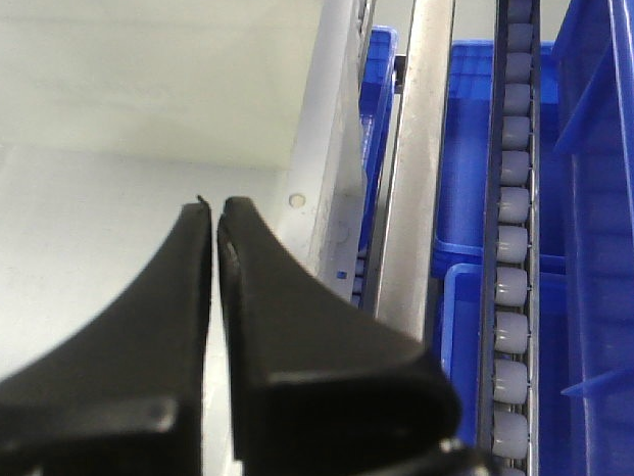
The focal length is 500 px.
Operator: Quick one: pixel (349, 456) or pixel (585, 388), which is farther out from the camera?
1: pixel (585, 388)
2: pixel (349, 456)
Robot: 1
Operator: What depth does the camera see pixel (273, 139) at?
1: 1007mm
2: 388mm
3: 1624mm
4: 625mm
Robot: 2
Operator: Depth to pixel (43, 348), please.
1: 2707mm
2: 1421mm
3: 746mm
4: 391mm
Robot: 4
Operator: What's the camera's distance to pixel (506, 271)?
1: 106mm
2: 199mm
3: 56mm
4: 376mm
Robot: 4
